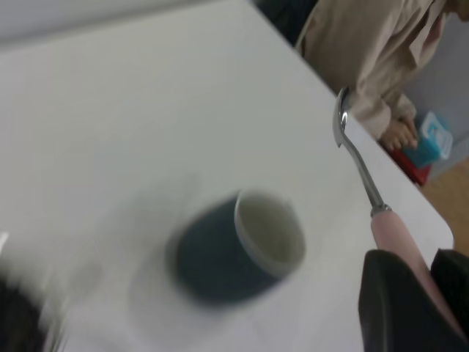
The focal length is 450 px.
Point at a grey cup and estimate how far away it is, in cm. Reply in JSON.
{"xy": [242, 245], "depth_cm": 33.4}
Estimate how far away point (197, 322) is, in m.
0.376
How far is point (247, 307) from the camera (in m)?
0.420
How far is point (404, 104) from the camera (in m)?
1.282
